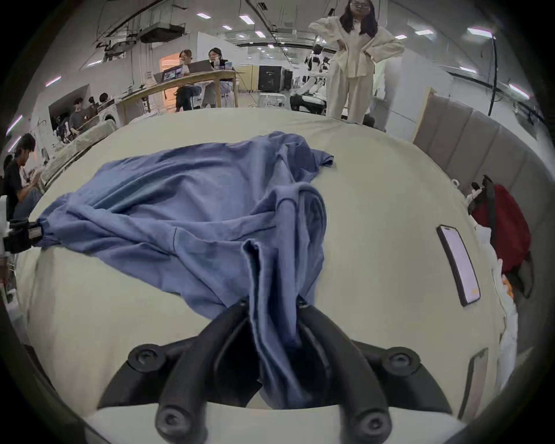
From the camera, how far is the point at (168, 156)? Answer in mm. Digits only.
274
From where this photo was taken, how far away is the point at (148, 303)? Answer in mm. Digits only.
115
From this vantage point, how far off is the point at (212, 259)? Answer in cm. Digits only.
14.5
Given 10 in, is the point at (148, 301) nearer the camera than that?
Yes
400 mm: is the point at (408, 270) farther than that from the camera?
No
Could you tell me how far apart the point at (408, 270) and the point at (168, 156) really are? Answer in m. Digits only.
0.454
